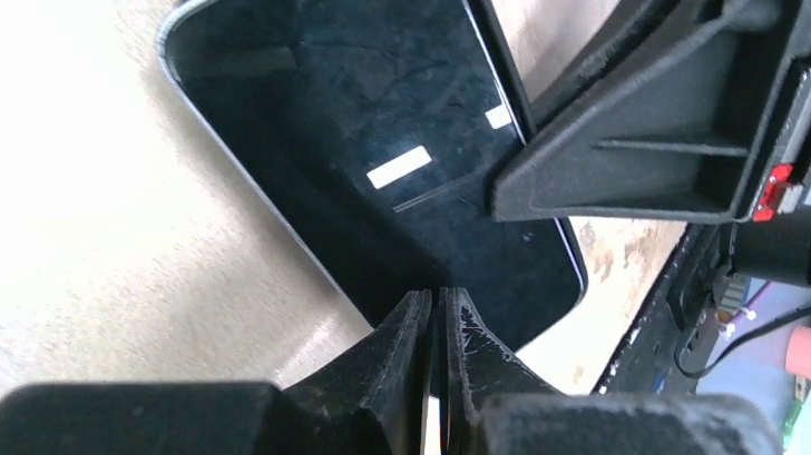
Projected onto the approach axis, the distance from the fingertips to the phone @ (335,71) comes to 0.024m.
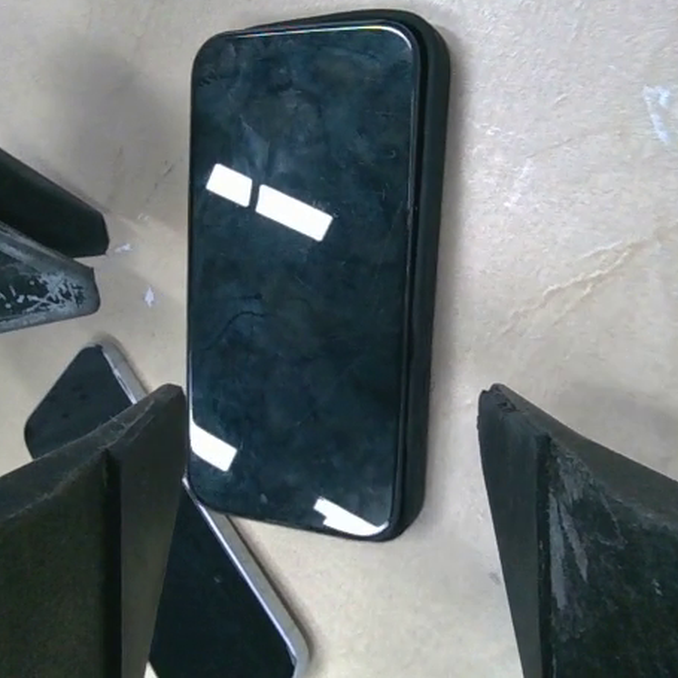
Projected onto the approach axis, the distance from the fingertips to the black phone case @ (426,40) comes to 0.082m.
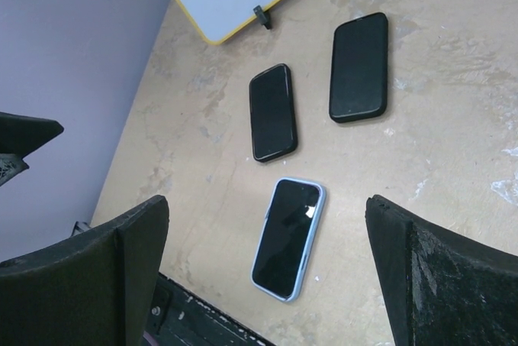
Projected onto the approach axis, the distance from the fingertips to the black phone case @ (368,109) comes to 0.230m.
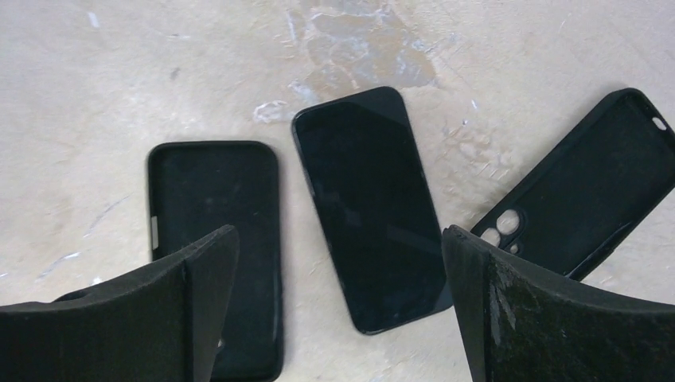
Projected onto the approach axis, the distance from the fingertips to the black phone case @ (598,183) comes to 0.069m.
